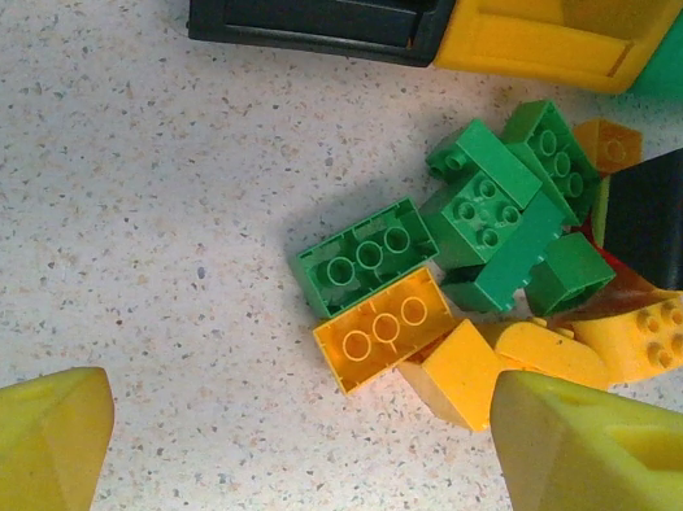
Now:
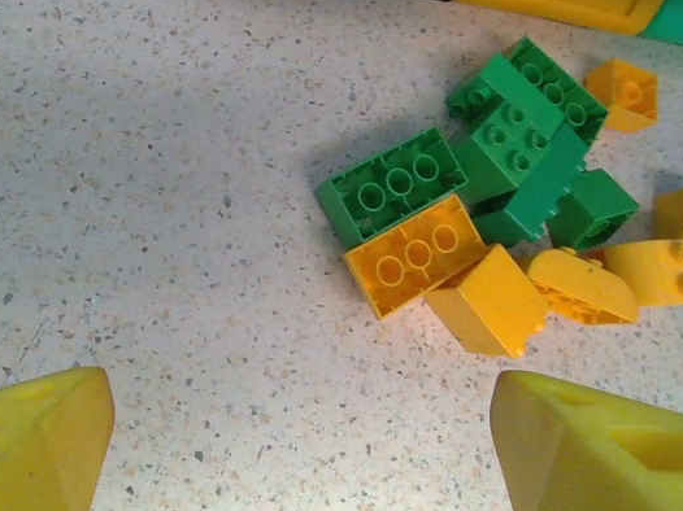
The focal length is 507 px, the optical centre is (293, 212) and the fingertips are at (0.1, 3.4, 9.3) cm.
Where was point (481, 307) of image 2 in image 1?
[446, 382]
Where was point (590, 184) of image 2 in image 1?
[566, 251]
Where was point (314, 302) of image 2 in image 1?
[285, 371]
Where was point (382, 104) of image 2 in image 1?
[359, 168]
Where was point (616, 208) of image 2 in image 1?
[590, 277]
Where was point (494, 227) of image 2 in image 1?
[466, 297]
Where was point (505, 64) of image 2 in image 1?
[483, 130]
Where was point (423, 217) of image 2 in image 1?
[392, 290]
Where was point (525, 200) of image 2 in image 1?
[495, 273]
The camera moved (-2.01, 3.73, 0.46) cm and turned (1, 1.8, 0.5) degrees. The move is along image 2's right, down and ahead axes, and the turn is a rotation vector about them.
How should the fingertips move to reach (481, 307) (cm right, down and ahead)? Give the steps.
In image 1: (446, 382)
Lens distortion: small
Corrected for the turn = (446, 382) rotated by (-1, -1.8, -0.5) degrees = (431, 389)
Parallax in y = 389 - 307 = 82 px
Pixels from centre = 389 - 212 = 177 px
Depth = (focal length * move down - pixels from centre * move ahead) / parallax = (507 * 3.73 - 177 * 0.46) / 82 = (1891.11 - 81.42) / 82 = 1809.69 / 82 = 22.1 cm
Right of the camera = (x - centre x) * depth / focal length = (481 - 293) * 22.1 / 507 = 8.2 cm
Down from the camera = (y - centre y) * depth / focal length = (307 - 212) * 22.1 / 507 = 4.1 cm
Offset = (right, down, depth) - fingertips = (8.2, 4.1, 22.1) - (0.1, 3.4, 9.3) = (8.1, 0.7, 12.8) cm
Is that point where the fingertips would close? no
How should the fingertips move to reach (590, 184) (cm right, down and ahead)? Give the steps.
In image 1: (566, 251)
Lens distortion: small
Corrected for the turn = (566, 251) rotated by (-1, -1.8, -0.5) degrees = (547, 257)
Parallax in y = 257 - 184 = 73 px
Pixels from centre = 257 - 212 = 45 px
Depth = (focal length * move down - pixels from centre * move ahead) / parallax = (507 * 3.73 - 45 * 0.46) / 73 = (1891.11 - 20.7) / 73 = 1870.41 / 73 = 25.6 cm
Right of the camera = (x - centre x) * depth / focal length = (590 - 293) * 25.6 / 507 = 15.0 cm
Down from the camera = (y - centre y) * depth / focal length = (184 - 212) * 25.6 / 507 = -1.4 cm
Offset = (right, down, depth) - fingertips = (15.0, -1.4, 25.6) - (0.1, 3.4, 9.3) = (14.9, -4.8, 16.3) cm
Is that point where the fingertips would close? no
